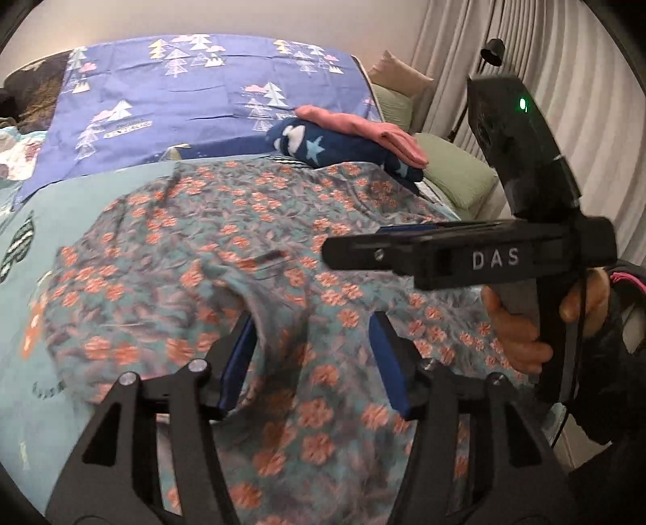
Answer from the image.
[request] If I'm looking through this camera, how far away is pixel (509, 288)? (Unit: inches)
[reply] 4.2 inches
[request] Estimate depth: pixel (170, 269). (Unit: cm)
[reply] 19.8 centimetres
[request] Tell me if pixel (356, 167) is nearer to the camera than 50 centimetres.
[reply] Yes
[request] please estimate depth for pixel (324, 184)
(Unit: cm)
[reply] 39.5 centimetres
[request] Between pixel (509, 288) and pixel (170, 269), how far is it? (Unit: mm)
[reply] 256 millimetres
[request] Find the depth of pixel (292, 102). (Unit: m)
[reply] 0.850 metres
